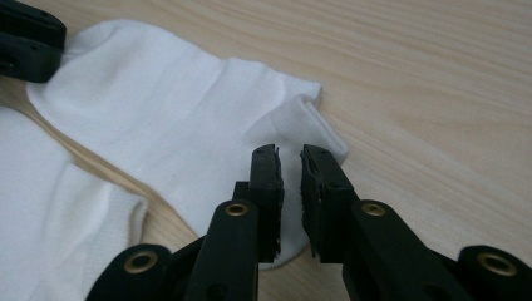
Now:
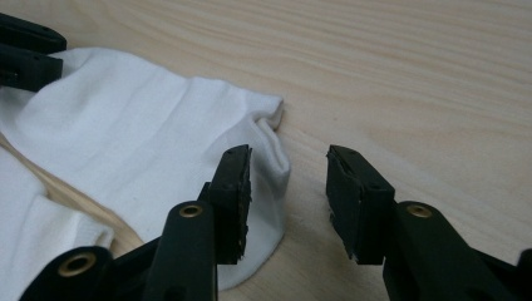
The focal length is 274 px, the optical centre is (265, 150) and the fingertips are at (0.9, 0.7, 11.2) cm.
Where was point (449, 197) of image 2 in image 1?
[478, 185]
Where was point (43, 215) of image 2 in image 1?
[74, 184]
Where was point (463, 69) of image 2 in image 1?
[491, 66]
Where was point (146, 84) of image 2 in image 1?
[178, 62]
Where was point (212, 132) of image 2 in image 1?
[253, 113]
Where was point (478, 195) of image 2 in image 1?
[507, 184]
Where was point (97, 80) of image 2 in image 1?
[126, 54]
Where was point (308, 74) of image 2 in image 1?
[339, 61]
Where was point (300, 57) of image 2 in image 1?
[331, 44]
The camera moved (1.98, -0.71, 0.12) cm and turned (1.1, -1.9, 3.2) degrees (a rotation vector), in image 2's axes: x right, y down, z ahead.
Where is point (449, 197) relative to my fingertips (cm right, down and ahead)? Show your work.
Same point in image 1: (478, 185)
Lens distortion: small
Corrected for the turn = (478, 185) rotated by (-1.1, 1.9, -3.2) degrees = (495, 179)
Shift in x = 495 - 449 = 46 px
Pixels from centre = 495 - 265 = 230 px
Depth = (focal length * move right - pixels from centre * move ahead) / shift = (274 * 1.98 - 230 * 0.12) / 46 = (542.52 - 27.6) / 46 = 514.92 / 46 = 11.2 cm
Right of the camera = (x - centre x) * depth / focal length = (449 - 265) * 11.2 / 274 = 7.5 cm
Down from the camera = (y - centre y) * depth / focal length = (197 - 150) * 11.2 / 274 = 1.9 cm
From the fingertips = (right, down, depth) - fingertips = (7.5, 1.9, 11.2) - (0.9, 0.7, 11.2) = (6.6, 1.2, 0.0) cm
Between the fingers? no
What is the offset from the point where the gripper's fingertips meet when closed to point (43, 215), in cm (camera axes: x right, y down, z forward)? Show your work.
Same point in image 1: (74, 184)
Lens distortion: small
Corrected for the turn = (74, 184) rotated by (-1.1, 1.9, -3.2) degrees = (89, 199)
Shift in x = 89 - 43 = 46 px
Pixels from centre = 89 - 265 = -176 px
Depth = (focal length * move right - pixels from centre * move ahead) / shift = (274 * 1.98 - (-176) * 0.12) / 46 = (542.52 - (-21.12)) / 46 = 563.64 / 46 = 12.3 cm
Right of the camera: about -10.1 cm
Down from the camera: about 3.0 cm
From the fingertips = (right, down, depth) - fingertips = (-10.1, 3.0, 12.3) - (0.9, 0.7, 11.2) = (-11.0, 2.3, 1.1) cm
Between the fingers? no
